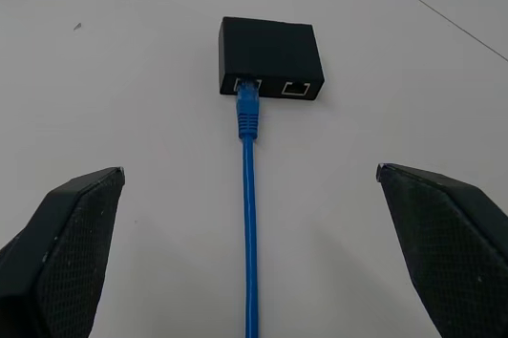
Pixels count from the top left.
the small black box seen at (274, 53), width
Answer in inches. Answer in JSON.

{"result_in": 2.2}

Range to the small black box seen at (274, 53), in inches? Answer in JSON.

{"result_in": 8.2}

